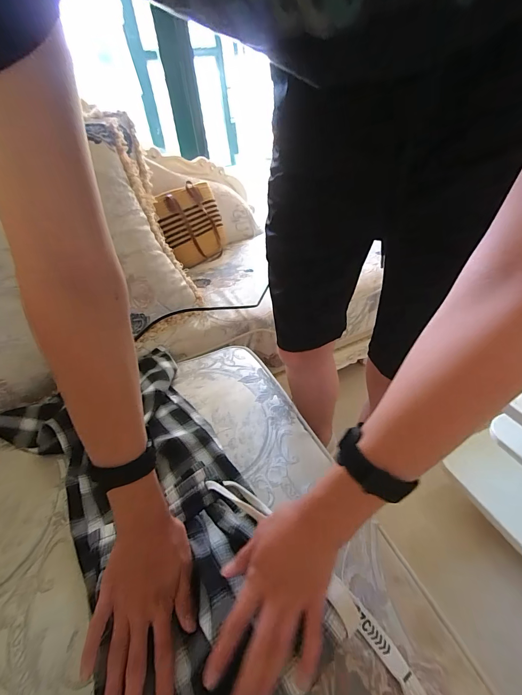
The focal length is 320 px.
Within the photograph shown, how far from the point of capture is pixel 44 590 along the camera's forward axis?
391 millimetres

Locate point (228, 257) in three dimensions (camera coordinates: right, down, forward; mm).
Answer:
(-122, -333, 1191)

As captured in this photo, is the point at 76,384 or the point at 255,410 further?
the point at 255,410

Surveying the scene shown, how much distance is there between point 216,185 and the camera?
4.425 ft

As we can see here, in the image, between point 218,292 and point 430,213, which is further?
point 218,292

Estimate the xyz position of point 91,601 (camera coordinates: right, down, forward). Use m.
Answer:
(-0.198, 0.298, 0.375)

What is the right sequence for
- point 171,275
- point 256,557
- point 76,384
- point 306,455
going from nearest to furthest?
point 76,384 → point 256,557 → point 306,455 → point 171,275

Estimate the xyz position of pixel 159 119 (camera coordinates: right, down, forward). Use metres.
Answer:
(-0.437, -0.981, 1.381)

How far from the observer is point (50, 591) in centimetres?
38.9

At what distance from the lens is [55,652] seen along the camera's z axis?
0.345 meters

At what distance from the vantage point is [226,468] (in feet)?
1.561

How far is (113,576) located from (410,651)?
31.1 cm

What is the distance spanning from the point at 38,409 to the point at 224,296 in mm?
539

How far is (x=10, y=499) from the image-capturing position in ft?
1.653

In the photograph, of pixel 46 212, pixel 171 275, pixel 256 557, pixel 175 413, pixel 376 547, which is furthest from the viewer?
pixel 171 275

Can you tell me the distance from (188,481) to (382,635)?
277 millimetres

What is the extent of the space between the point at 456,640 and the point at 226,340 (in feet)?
2.246

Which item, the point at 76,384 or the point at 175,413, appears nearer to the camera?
the point at 76,384

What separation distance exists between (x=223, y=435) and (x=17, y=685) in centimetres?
35.0

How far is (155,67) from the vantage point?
129.6 cm

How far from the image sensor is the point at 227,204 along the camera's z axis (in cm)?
134.8

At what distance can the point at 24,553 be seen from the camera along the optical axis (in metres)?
0.438

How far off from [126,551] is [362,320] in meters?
0.880
